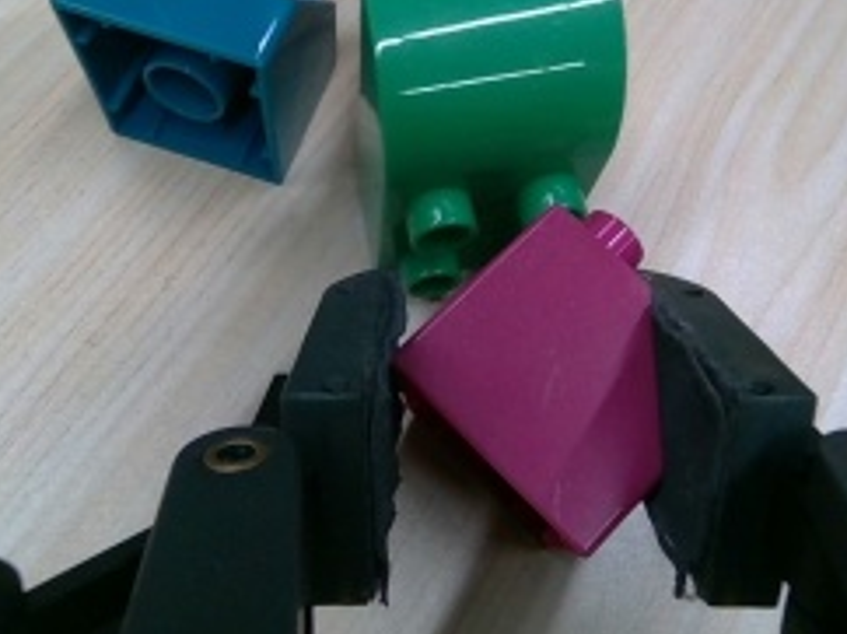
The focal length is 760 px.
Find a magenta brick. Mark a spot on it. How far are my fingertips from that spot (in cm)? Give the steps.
Where the fingertips would meet: pixel (511, 348), depth ≈ 11.4 cm
Magenta brick: pixel (526, 362), depth ≈ 8.4 cm
Forward = object depth − fingertip depth = 8.4 − 11.4 = -3.0 cm
Right of the fingertips ≈ -0.1 cm
Down from the fingertips ≈ 0.0 cm
Total distance = √(forward² + right² + down²) = √((-3.0)² + (-0.1)² + 0.0²) = 3.0 cm
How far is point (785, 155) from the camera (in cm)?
14.8
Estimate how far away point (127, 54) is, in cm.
12.1
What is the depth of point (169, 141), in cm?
13.1
